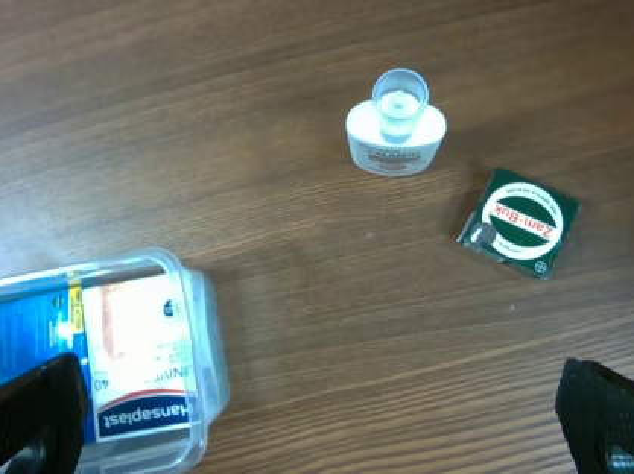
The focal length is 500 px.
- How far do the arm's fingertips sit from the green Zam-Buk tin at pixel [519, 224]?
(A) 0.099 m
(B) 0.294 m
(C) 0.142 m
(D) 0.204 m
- B
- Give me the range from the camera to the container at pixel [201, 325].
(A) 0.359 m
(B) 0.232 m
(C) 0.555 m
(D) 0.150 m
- A
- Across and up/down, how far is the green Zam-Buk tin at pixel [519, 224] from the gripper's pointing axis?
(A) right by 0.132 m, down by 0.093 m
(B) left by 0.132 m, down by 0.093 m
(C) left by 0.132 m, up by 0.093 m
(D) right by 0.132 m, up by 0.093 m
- A
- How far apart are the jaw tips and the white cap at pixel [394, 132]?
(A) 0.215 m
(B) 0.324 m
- A
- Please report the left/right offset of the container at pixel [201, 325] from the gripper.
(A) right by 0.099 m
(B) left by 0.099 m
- B
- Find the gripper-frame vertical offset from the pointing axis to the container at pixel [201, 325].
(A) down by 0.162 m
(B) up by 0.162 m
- A
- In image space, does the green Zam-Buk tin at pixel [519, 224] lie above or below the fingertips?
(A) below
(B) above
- B
